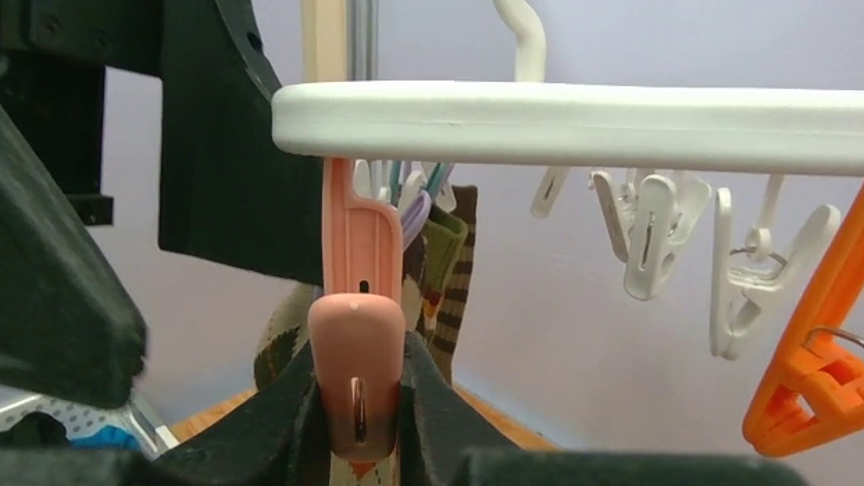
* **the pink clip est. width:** 0.016 m.
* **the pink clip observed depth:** 0.101 m.
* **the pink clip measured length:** 0.050 m.
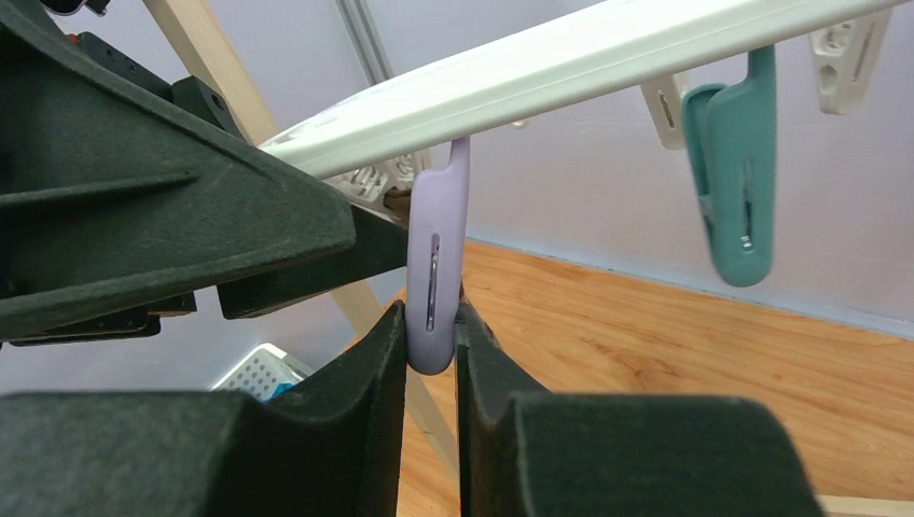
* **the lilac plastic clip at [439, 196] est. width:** 0.015 m.
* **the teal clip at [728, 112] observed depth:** 0.115 m.
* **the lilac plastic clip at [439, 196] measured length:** 0.056 m.
